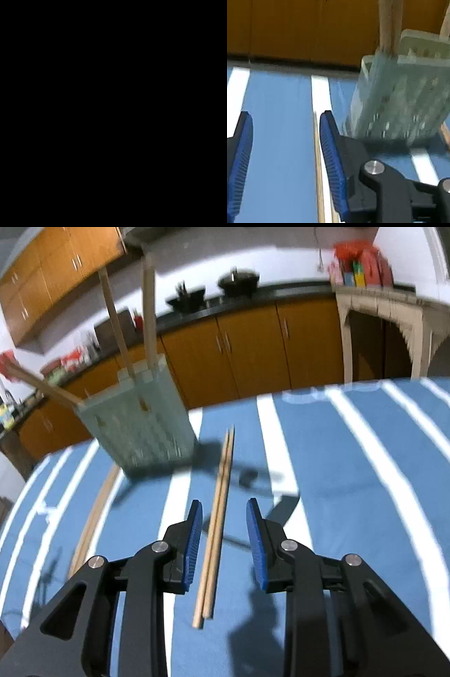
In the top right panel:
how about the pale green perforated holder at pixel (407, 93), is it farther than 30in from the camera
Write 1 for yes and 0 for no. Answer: 0
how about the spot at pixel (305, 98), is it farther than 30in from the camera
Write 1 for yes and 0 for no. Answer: 0
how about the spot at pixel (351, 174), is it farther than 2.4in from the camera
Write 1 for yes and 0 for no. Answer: 1
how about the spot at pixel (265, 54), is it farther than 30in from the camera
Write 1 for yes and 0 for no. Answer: 1
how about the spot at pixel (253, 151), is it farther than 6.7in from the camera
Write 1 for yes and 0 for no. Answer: 1
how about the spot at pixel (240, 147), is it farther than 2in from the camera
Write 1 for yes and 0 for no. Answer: 1
